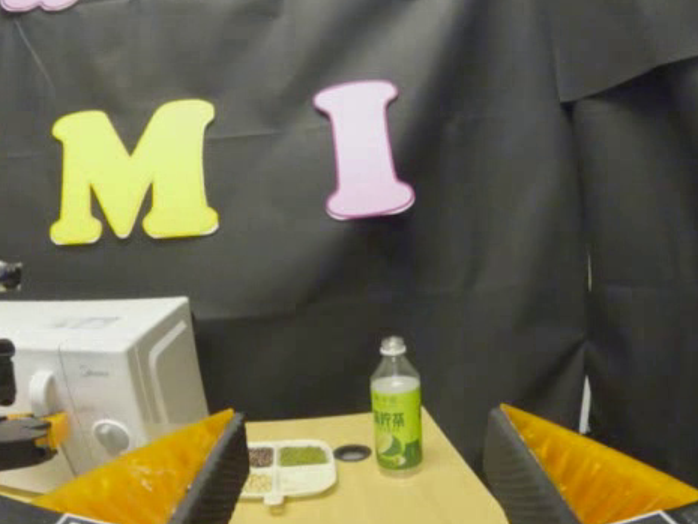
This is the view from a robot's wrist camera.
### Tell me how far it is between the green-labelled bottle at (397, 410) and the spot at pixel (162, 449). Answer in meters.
Close to 0.477m.

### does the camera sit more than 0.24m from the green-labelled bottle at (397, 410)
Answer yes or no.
Yes

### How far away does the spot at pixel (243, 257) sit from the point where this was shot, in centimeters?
I'd say 89.3cm.

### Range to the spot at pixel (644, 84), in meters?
Its depth is about 0.665m.

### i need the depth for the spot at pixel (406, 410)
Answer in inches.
22.1in from the camera.

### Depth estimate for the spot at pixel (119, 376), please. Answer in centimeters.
It's about 45.2cm away.

